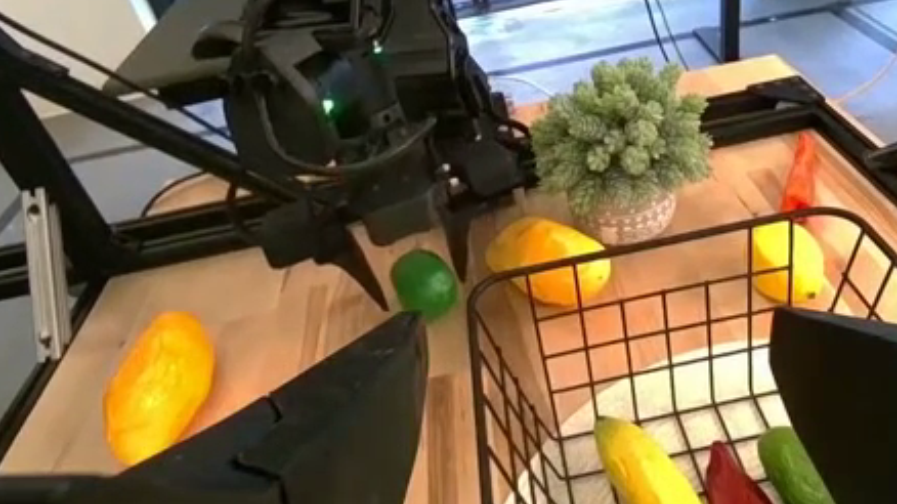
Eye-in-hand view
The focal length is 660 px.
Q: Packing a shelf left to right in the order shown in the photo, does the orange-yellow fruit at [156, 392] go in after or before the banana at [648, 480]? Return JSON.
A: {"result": "before"}
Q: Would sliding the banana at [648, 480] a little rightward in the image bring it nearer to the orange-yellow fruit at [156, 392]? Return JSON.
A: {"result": "no"}
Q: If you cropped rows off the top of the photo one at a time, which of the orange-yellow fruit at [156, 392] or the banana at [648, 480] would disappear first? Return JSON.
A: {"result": "the orange-yellow fruit"}
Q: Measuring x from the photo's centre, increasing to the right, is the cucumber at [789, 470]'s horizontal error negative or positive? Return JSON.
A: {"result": "positive"}
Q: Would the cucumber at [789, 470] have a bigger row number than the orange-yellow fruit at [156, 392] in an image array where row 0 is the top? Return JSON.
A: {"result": "yes"}
